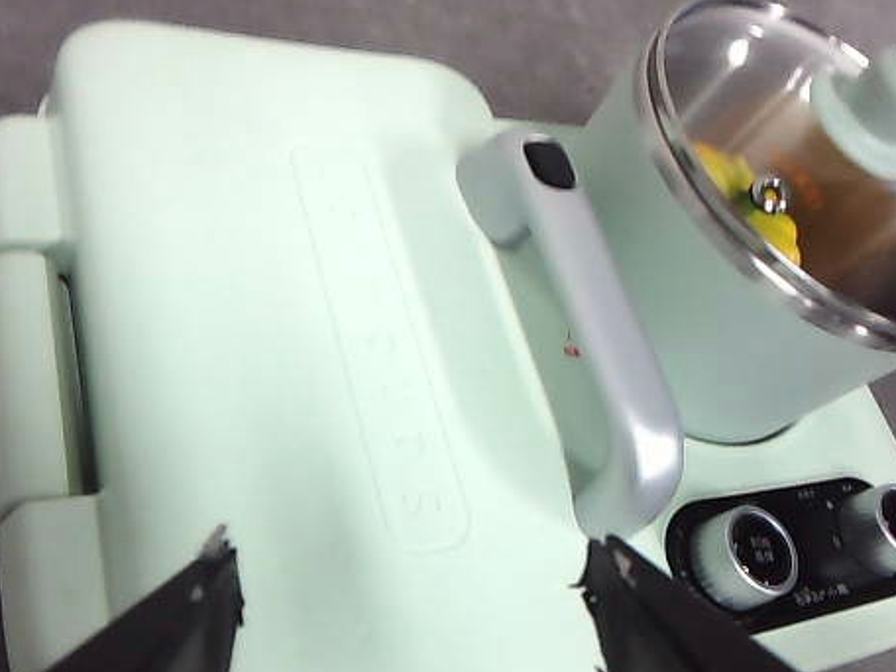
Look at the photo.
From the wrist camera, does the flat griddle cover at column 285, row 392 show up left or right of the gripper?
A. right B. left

B

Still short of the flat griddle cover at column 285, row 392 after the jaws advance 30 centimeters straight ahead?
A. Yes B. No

B

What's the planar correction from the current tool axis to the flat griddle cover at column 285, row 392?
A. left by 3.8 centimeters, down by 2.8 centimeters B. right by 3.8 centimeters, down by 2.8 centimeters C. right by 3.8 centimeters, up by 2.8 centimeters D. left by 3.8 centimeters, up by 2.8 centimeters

A

